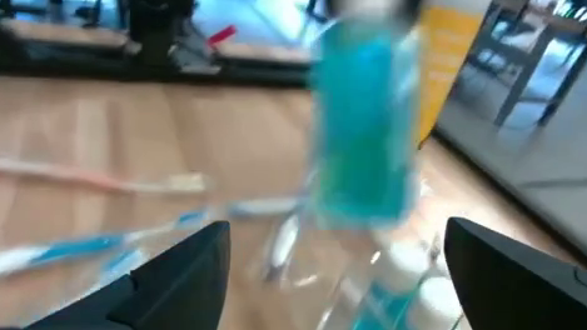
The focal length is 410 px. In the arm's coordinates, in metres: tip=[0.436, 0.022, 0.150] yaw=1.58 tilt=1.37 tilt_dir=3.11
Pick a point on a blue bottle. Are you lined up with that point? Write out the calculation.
Blue bottle: pixel (363, 138)
Where the gripper would land, going straight down: below the picture
Gap right in the picture ≈ 0.002 m
Gap up in the picture ≈ 0.027 m
Picture right, in the arm's axes = (cos(yaw), sin(yaw)) = (cos(1.58), sin(1.58)) = (-0.009, 1.000)
Picture up, in the arm's axes = (-sin(yaw), cos(yaw)) = (-1.000, -0.009)
Move = gap right · picture right + gap up · picture up = 0.002 · (-0.009, 1.000) + 0.027 · (-1.000, -0.009) = (-0.027, 0.002) m
Target = tip + move = (0.436, 0.022) + (-0.027, 0.002) = (0.409, 0.024) m
Distance to move = √((-0.027)² + 0.002²) = 0.027 m
Lined up (within 0.02 m)? 0.027 ≥ 0.02, so no
